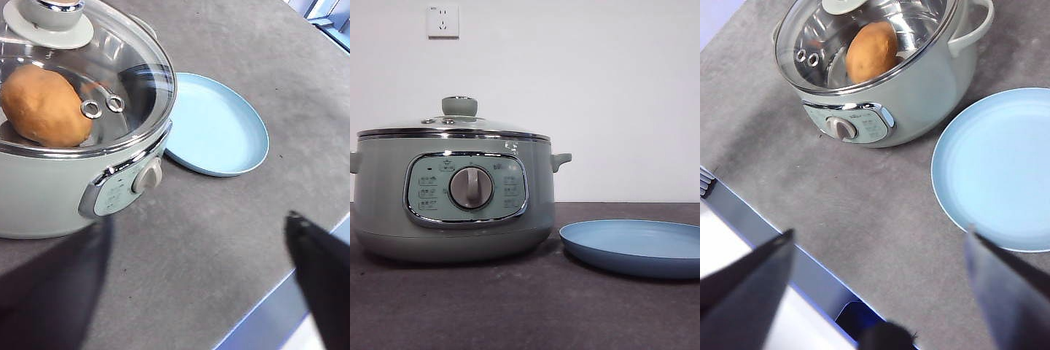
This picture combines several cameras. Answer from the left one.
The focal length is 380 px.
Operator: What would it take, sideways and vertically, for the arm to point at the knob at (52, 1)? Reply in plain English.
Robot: Slide 11.3 cm to the left and 7.3 cm up.
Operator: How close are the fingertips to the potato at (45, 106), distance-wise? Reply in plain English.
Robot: Around 26.4 cm, I'd say.
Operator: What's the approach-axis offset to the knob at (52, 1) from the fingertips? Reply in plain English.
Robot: 19.8 cm.
